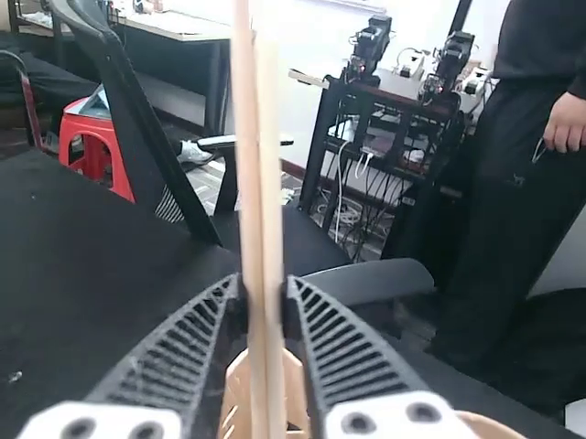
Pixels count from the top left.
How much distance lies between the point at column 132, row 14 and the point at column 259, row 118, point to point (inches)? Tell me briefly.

It's about 76.6 inches.

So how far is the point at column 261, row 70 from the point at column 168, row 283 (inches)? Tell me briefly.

It's about 13.9 inches.

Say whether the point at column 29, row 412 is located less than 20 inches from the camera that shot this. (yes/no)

Yes.

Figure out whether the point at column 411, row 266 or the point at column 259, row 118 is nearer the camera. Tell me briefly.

The point at column 259, row 118 sits closer.

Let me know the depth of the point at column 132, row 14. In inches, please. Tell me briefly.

69.1 inches or so.

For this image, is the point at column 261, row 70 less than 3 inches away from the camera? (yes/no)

No.

